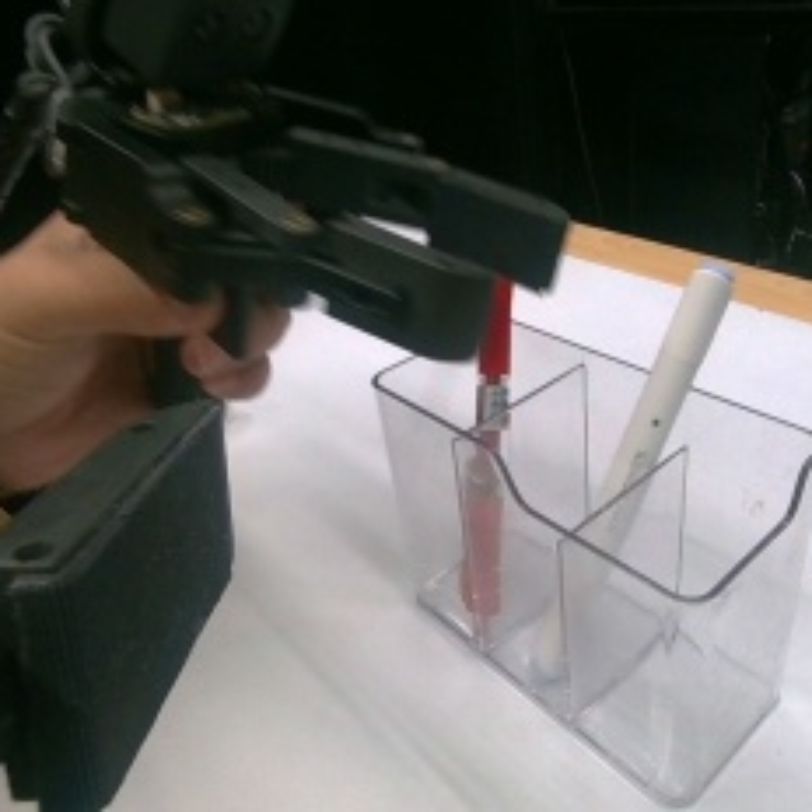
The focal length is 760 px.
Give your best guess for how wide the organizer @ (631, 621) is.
13.0 cm
